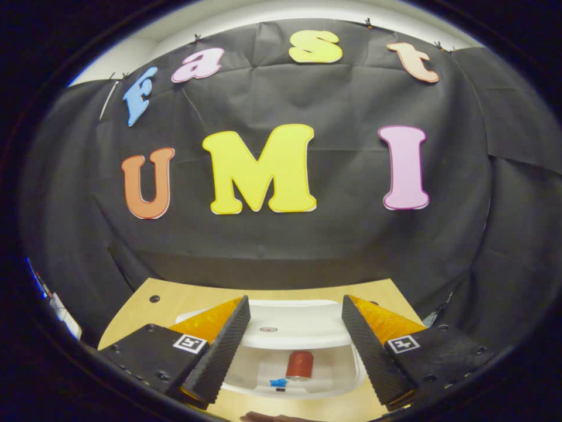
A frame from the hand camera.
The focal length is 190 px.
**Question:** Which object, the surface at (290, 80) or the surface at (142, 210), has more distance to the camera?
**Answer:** surface at (142, 210)

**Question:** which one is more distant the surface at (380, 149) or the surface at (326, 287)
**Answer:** surface at (326, 287)

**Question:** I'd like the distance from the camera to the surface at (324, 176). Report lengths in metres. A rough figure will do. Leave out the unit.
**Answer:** 0.54

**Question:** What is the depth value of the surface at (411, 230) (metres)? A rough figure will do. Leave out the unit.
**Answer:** 0.53

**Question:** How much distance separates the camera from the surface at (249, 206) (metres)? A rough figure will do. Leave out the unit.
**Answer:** 0.59

